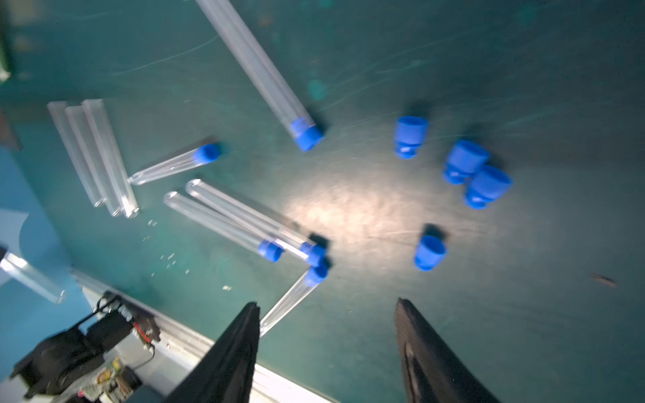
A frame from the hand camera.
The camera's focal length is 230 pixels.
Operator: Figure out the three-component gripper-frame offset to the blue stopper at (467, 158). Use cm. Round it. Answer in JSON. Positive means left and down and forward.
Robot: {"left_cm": -7, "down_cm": -5, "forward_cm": 5}
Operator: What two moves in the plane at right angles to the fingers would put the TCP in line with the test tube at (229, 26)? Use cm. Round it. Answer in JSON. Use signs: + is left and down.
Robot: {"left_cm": 7, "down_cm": -11}
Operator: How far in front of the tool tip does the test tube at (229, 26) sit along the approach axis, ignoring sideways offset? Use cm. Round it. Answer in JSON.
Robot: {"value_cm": 13}
